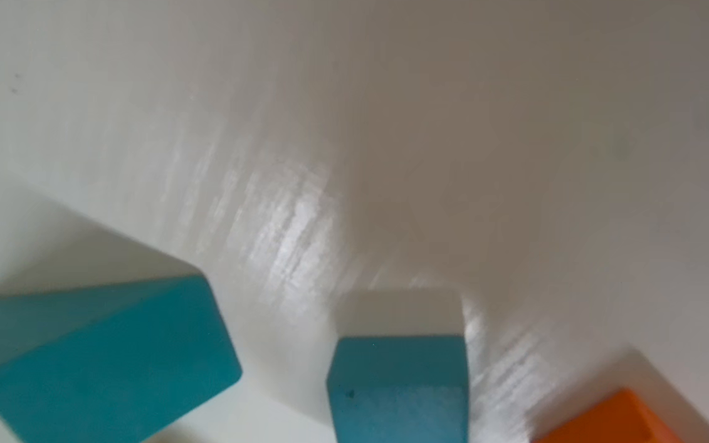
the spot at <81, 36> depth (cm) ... 7.9
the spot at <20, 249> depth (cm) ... 10.0
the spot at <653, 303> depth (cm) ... 8.2
